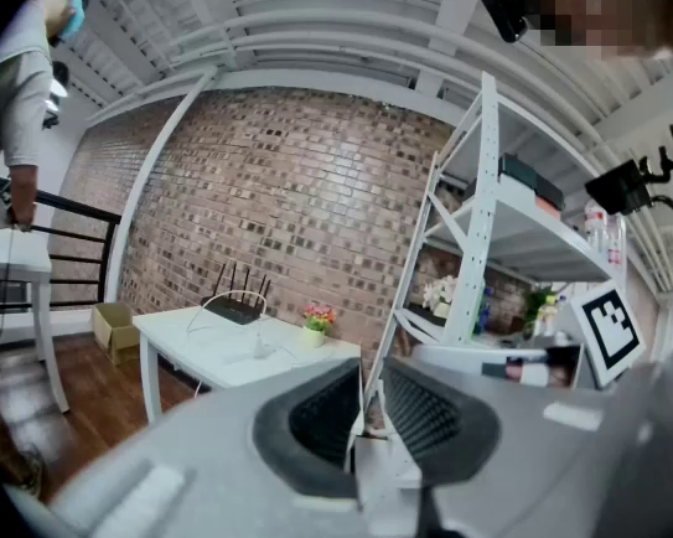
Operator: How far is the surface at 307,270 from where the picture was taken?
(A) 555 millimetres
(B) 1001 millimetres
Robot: (B)
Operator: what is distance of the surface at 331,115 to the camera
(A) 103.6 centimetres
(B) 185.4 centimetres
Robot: (A)
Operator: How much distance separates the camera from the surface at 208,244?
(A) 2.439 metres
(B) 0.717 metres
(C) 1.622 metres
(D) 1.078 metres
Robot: (D)
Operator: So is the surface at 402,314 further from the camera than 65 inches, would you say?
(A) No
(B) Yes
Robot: (A)
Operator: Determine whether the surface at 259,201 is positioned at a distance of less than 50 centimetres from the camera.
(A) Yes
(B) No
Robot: (B)
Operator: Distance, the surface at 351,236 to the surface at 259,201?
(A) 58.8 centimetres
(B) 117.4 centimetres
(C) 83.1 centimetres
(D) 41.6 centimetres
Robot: (A)
